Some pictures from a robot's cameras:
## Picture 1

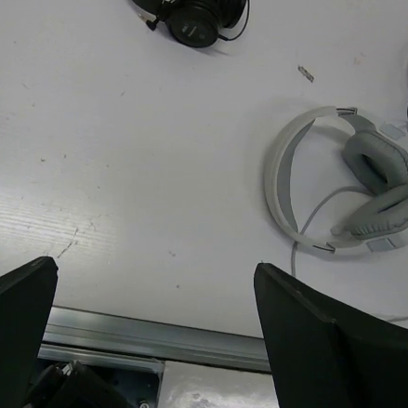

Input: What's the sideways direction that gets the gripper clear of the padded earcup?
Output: left
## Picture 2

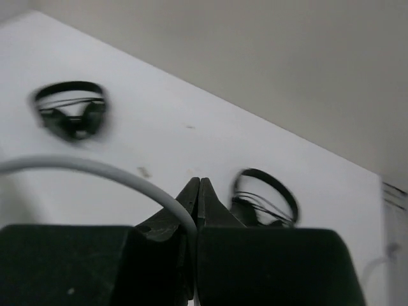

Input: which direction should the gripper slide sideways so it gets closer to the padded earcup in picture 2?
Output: left
